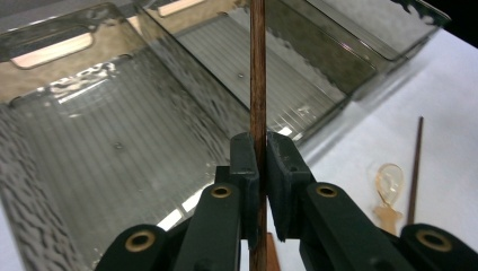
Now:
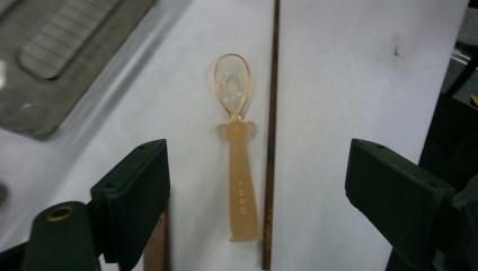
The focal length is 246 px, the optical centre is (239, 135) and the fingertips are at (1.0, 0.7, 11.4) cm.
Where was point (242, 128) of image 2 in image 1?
[395, 214]
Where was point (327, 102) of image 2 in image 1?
[451, 218]
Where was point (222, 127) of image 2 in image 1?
[379, 208]
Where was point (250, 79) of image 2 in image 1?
[402, 183]
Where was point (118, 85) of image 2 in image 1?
[312, 157]
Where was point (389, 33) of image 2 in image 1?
out of view
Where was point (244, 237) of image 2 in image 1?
out of view
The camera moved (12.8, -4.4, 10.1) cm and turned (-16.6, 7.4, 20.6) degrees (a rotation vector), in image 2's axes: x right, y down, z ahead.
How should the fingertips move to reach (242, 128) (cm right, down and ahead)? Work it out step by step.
In image 1: (395, 214)
Lens distortion: small
Without the rotation = (395, 214) rotated by (16.6, -7.4, -20.6) degrees = (356, 90)
Parallax in x = 356 - 242 = 114 px
Pixels from centre = 356 - 239 = 117 px
Depth = (focal length * move right - pixels from centre * move ahead) / parallax = (246 * 12.8 - 117 * 10.1) / 114 = (3148.8 - 1181.7) / 114 = 1967.1 / 114 = 17.3 cm
Right of the camera = (x - centre x) * depth / focal length = (242 - 239) * 17.3 / 246 = 0.2 cm
Down from the camera = (y - centre y) * depth / focal length = (128 - 135) * 17.3 / 246 = -0.5 cm
From the fingertips = (right, down, depth) - fingertips = (0.2, -0.5, 17.3) - (1.0, 0.7, 11.4) = (-0.8, -1.2, 5.9) cm
Between the fingers? no
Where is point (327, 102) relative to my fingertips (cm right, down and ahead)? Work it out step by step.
In image 1: (451, 218)
Lens distortion: small
Without the rotation = (451, 218) rotated by (16.6, -7.4, -20.6) degrees = (401, 76)
Parallax in x = 401 - 327 = 74 px
Pixels from centre = 401 - 239 = 162 px
Depth = (focal length * move right - pixels from centre * move ahead) / parallax = (246 * 12.8 - 162 * 10.1) / 74 = (3148.8 - 1636.2) / 74 = 1512.6 / 74 = 20.4 cm
Right of the camera = (x - centre x) * depth / focal length = (327 - 239) * 20.4 / 246 = 7.3 cm
Down from the camera = (y - centre y) * depth / focal length = (102 - 135) * 20.4 / 246 = -2.7 cm
From the fingertips = (right, down, depth) - fingertips = (7.3, -2.7, 20.4) - (1.0, 0.7, 11.4) = (6.3, -3.4, 9.0) cm
Between the fingers? no
